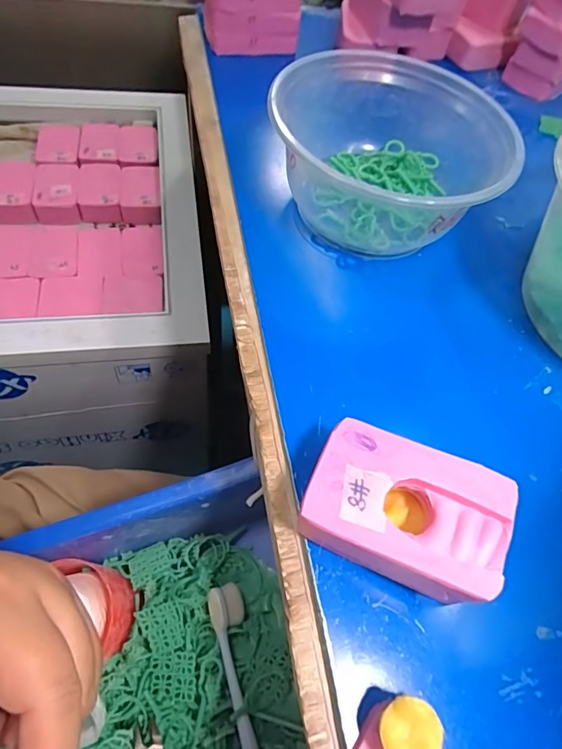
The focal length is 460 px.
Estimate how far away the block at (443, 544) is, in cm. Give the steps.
Edge pixels: (312, 474), (507, 553)
Real size ≈ 8.1 cm
Size in pixels = sqrt((507 - 312)^2 + (553 - 474)^2) = 210 px
Distance from the camera = focal length * real size / size in pixels = 460 * 8.1 / 210 = 17.7 cm
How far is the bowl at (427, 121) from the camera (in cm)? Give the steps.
Edge pixels: (285, 152), (525, 152)
Real size ≈ 14.2 cm
Size in pixels = 525 - 285 = 240 px
Distance from the camera = focal length * real size / size in pixels = 460 * 14.2 / 240 = 27.2 cm
